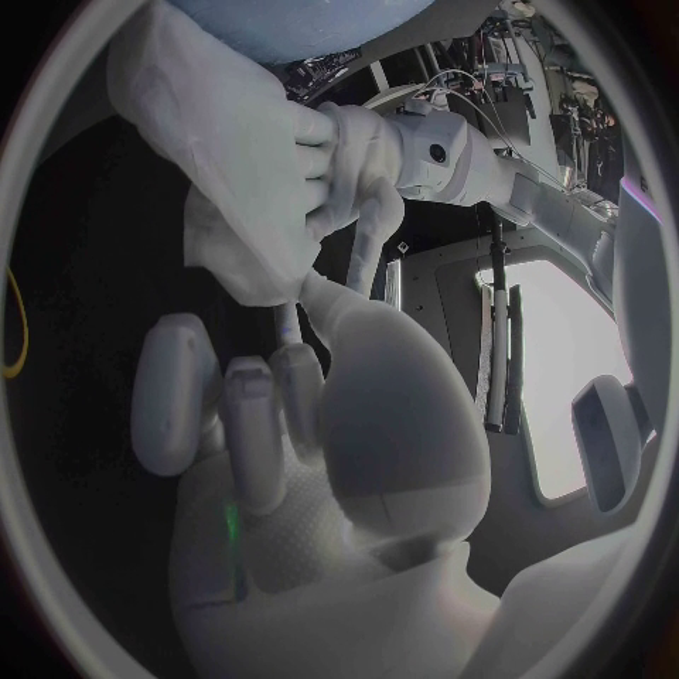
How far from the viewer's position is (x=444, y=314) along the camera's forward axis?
5.897ft

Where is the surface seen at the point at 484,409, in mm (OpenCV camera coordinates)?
(409, 154, 409)

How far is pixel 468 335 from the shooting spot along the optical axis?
154.1 cm

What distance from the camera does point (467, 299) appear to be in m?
1.786

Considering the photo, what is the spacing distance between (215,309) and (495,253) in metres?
0.943

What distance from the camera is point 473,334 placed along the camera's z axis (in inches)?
60.01

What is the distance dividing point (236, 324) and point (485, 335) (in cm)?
77.8

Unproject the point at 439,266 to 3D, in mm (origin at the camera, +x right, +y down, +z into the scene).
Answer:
(1417, -778, 2268)

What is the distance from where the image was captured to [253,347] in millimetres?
617

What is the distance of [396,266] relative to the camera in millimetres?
2624

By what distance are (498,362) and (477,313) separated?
160.7 centimetres

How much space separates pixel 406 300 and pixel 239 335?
198.4 centimetres

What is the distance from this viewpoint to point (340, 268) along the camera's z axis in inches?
49.39

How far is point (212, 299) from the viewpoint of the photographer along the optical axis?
19.48 inches

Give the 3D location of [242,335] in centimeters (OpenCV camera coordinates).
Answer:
(-30.0, -0.7, 58.4)

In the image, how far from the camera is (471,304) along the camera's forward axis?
1719mm

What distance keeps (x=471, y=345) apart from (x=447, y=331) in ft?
0.871
